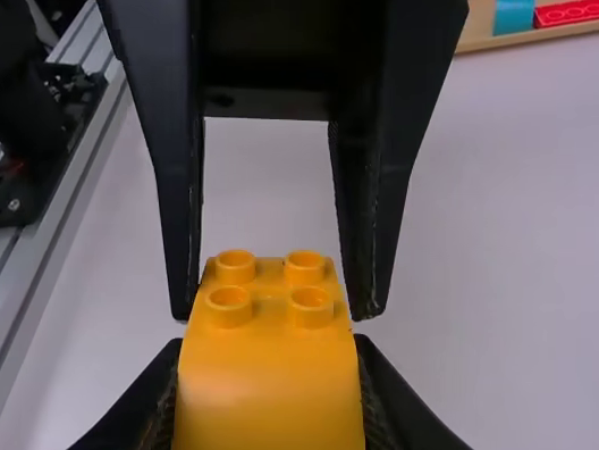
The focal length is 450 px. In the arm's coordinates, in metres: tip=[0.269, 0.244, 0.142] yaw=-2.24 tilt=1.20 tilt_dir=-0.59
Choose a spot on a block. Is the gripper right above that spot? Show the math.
Block: at (516, 5)
Where the gripper would land: (270, 361)
Gap right in the image ≈ 0.204 m
Gap up in the image ≈ 0.366 m
Image right, in the arm's axes = (cos(yaw), sin(yaw)) = (cos(-2.24), sin(-2.24)) = (-0.620, -0.784)
Image up, in the arm's axes = (-sin(yaw), cos(yaw)) = (0.784, -0.620)
Move = gap right × image right + gap up × image up = 0.204 × (-0.620, -0.784) + 0.366 × (0.784, -0.620) = (0.160, -0.387) m
Goal = tip + move = (0.269, 0.244) + (0.160, -0.387) = (0.429, -0.143) m
Length of the move = √(0.160² + (-0.387)²) = 0.419 m
Lined up (within 0.02 m)? 0.419 ≥ 0.02, so no
